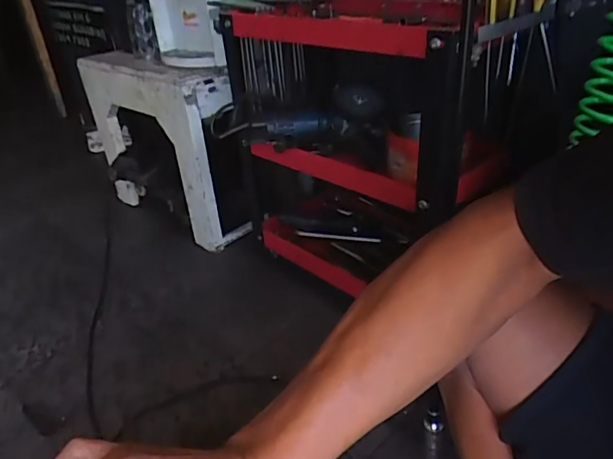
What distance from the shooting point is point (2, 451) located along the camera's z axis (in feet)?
2.630

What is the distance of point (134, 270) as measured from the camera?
3.916 ft

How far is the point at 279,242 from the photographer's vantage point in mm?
1084

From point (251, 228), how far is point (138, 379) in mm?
482

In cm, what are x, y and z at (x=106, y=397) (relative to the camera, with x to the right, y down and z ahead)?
(-34.9, 29.3, 87.9)

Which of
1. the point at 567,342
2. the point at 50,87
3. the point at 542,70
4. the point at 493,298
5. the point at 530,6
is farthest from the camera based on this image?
the point at 50,87

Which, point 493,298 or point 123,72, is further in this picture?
point 123,72

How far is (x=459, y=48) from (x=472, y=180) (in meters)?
0.269

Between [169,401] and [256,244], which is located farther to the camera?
[256,244]

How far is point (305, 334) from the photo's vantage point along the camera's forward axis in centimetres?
97.4

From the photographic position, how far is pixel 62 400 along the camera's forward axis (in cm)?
87.5

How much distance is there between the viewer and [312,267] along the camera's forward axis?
1.051 meters

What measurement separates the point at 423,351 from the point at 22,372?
0.885m

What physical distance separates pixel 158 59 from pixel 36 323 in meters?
0.683

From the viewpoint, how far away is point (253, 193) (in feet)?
4.305

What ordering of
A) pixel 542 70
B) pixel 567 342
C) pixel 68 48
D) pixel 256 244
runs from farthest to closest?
pixel 68 48, pixel 256 244, pixel 542 70, pixel 567 342

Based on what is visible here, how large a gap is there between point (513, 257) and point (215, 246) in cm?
97.0

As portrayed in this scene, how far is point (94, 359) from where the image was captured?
93.5 cm

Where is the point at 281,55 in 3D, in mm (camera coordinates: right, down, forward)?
(-45, -316, 913)

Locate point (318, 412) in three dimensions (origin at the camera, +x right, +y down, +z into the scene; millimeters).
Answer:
(7, 111, 304)

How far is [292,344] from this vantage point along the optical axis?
3.147 ft

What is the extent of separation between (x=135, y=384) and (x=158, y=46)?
82.1 centimetres

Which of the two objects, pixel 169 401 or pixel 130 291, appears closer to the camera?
pixel 169 401
